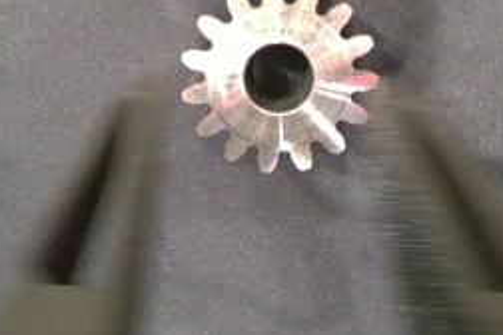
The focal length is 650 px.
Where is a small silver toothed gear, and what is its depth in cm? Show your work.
Pixel: (280, 74)
Endpoints: (210, 109), (353, 38)
Apparent size = √((353 - 210)² + (109 - 38)²) = 160 px
True size ≈ 3.5 cm
Distance = focal length · true size / apparent size = 650 · 3.5 / 160 = 14.2 cm
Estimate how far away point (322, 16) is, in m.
0.15
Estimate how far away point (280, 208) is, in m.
0.17
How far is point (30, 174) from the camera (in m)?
0.17
